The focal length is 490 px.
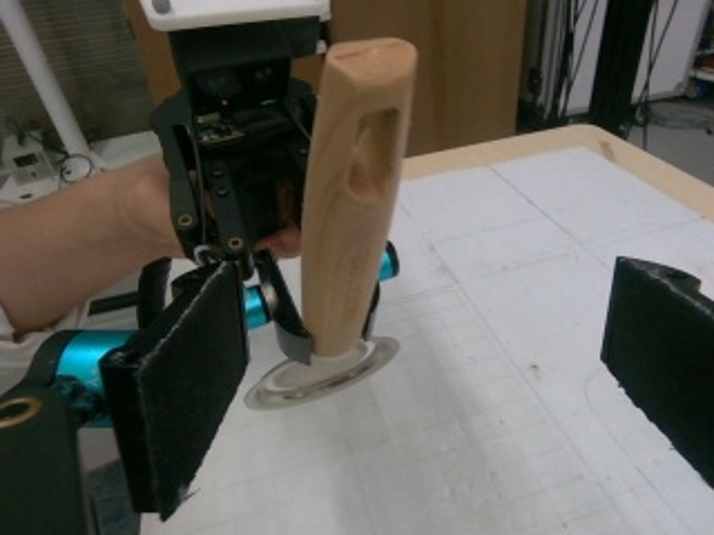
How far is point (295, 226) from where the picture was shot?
0.841 ft

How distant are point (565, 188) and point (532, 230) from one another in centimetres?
9.7

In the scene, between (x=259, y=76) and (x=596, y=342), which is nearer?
(x=259, y=76)

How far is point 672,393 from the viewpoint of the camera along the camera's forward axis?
0.257 feet

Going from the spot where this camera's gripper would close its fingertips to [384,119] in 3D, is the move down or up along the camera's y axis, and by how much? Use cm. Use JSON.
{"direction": "up", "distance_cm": 3.4}

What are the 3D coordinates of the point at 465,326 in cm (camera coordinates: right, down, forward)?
(8.3, 4.5, 36.9)

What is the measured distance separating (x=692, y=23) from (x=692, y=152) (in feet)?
2.025

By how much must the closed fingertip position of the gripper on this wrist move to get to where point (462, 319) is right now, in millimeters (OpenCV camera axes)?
(70, 34, 263)

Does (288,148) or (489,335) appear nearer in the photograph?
(288,148)

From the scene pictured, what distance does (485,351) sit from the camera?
0.347m

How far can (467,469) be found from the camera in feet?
0.907

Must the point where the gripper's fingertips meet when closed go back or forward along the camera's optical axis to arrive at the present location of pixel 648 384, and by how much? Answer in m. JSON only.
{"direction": "back", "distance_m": 0.028}

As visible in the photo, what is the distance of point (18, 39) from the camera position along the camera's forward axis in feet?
6.917

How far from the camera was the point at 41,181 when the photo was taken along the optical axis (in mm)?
2213

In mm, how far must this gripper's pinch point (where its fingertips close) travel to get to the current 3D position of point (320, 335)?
51

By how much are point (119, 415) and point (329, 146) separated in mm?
56

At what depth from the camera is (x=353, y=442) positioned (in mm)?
300

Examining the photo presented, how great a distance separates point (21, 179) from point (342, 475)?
2480mm

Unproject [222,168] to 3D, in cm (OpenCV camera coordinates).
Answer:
(-5.5, -4.1, 20.2)

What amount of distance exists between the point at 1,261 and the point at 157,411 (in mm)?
302

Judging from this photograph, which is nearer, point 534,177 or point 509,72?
point 534,177

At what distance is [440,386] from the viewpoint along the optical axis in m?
0.326

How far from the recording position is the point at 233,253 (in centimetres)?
18.2

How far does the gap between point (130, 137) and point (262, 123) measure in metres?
2.589

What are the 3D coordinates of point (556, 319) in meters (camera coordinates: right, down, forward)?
(0.152, 0.040, 0.363)

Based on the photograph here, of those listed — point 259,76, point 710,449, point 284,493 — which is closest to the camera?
point 710,449

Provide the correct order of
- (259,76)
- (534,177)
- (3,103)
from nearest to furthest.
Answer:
1. (259,76)
2. (534,177)
3. (3,103)
